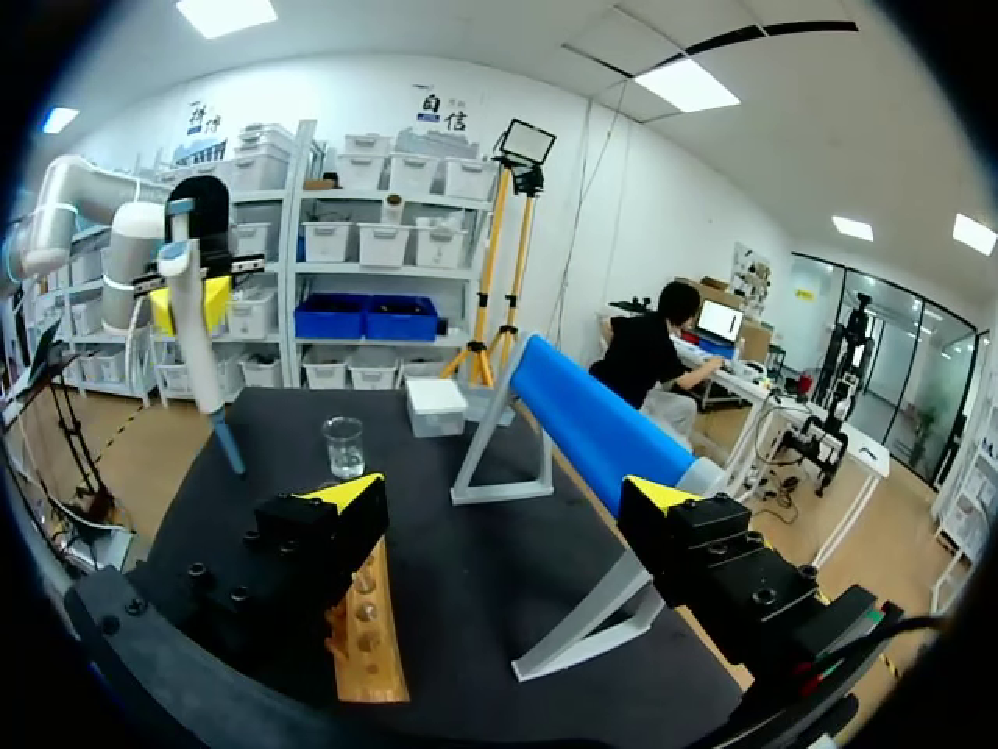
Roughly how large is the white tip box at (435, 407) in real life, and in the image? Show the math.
Physical span ≈ 11.3 cm
Edges: (407, 407), (467, 407)
Apparent span = 467 - 407 = 60 px
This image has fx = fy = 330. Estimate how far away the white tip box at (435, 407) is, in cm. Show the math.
Depth = focal length × physical span / apparent span = 330 × 11.3 / 60 = 62.2 cm
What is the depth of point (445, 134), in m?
1.907
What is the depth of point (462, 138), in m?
1.956
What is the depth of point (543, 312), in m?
2.699
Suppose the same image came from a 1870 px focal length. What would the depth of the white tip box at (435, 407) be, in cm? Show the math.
Depth = focal length × physical span / apparent span = 1870 × 11.3 / 60 = 352.2 cm
